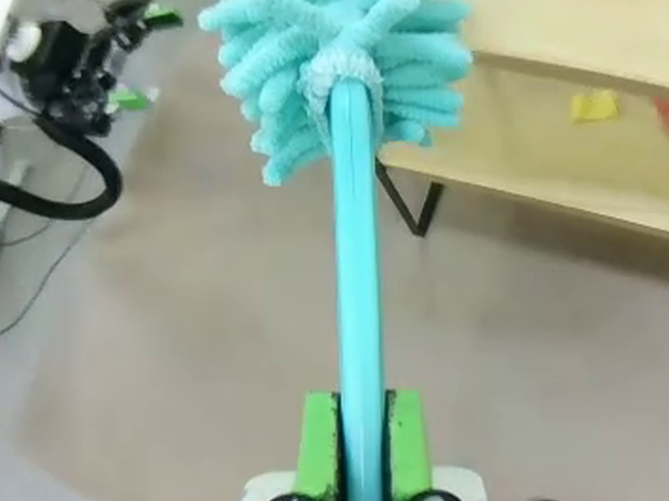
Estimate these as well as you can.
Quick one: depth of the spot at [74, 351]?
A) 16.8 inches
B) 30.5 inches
B)

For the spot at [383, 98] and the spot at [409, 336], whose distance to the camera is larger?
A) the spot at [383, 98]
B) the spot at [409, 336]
B)

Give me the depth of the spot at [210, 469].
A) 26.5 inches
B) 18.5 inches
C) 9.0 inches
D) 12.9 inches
A)

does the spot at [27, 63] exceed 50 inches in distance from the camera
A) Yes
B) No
B)

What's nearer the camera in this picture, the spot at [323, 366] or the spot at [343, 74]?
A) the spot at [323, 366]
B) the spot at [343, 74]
B)

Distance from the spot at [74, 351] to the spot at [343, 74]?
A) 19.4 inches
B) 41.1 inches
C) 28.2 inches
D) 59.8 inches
C)

